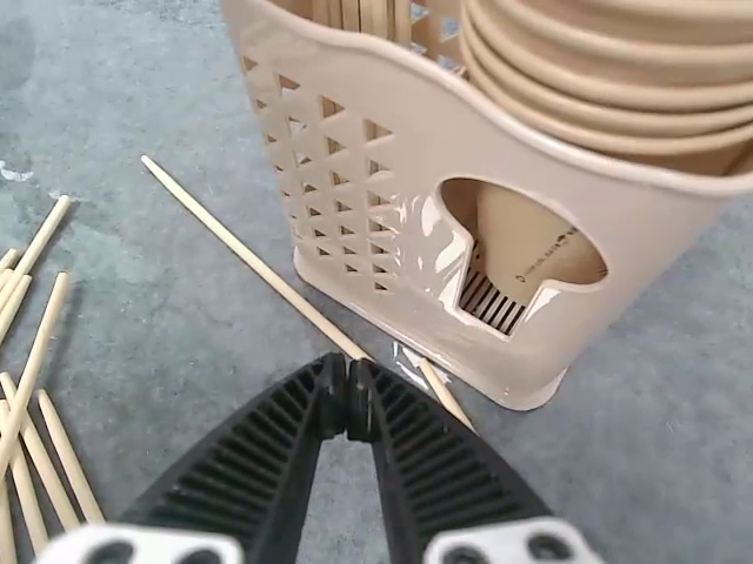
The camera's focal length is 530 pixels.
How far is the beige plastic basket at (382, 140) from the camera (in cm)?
14.8
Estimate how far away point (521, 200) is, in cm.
13.6
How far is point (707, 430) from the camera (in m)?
0.24
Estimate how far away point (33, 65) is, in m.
0.35
